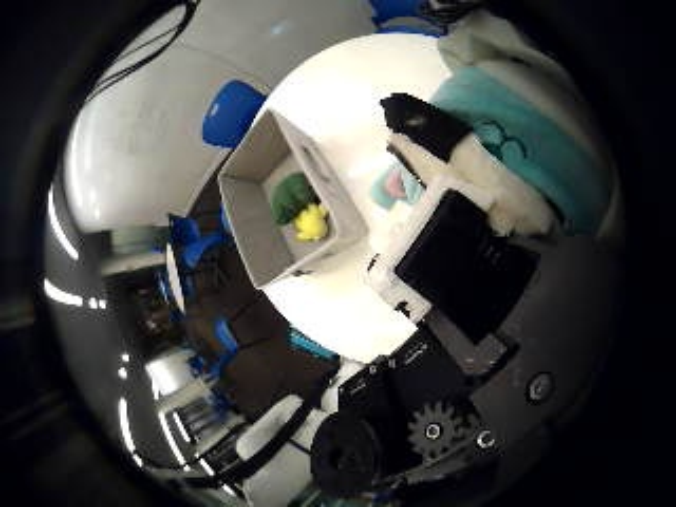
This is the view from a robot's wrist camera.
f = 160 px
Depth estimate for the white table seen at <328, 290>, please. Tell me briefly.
Somewhere near 41.8 cm.
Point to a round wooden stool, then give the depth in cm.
I don't see the round wooden stool anywhere in the frame.
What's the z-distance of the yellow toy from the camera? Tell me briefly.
36.0 cm from the camera.
